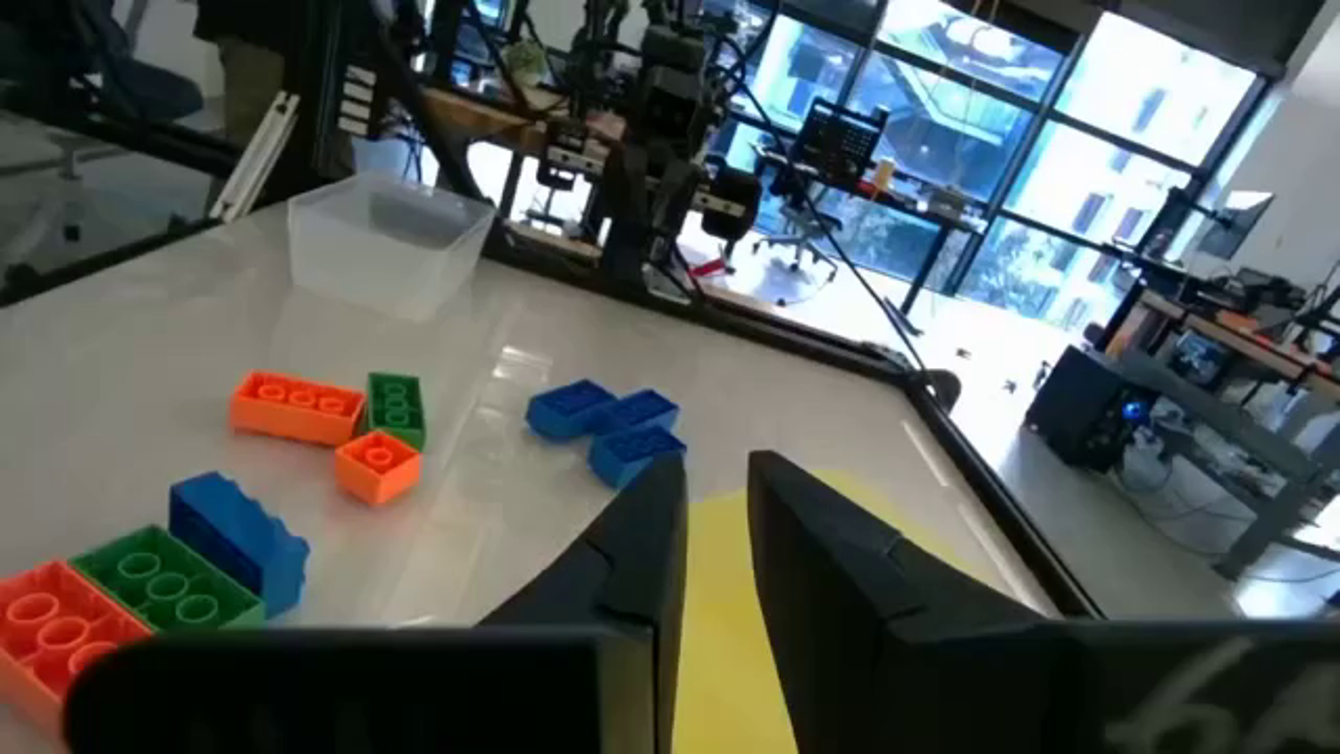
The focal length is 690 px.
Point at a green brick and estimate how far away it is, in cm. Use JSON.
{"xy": [147, 568], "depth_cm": 26.4}
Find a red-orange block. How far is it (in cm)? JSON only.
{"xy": [285, 407], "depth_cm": 36.9}
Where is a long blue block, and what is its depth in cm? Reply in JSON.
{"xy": [243, 541], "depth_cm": 27.2}
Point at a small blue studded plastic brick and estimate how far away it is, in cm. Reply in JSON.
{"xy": [566, 409], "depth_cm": 47.5}
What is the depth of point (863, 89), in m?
4.264
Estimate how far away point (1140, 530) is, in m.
2.756
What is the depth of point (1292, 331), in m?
3.100
